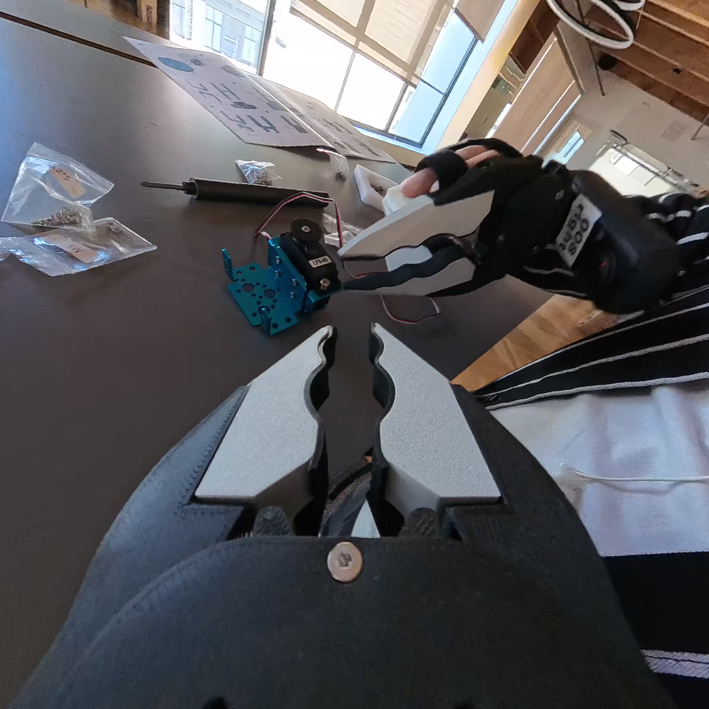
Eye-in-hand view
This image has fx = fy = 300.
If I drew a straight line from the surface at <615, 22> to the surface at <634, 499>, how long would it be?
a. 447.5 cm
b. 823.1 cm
b. 823.1 cm

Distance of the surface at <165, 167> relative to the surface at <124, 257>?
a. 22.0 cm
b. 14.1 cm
b. 14.1 cm

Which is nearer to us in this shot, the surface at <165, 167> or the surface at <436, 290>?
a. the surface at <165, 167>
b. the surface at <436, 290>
b. the surface at <436, 290>

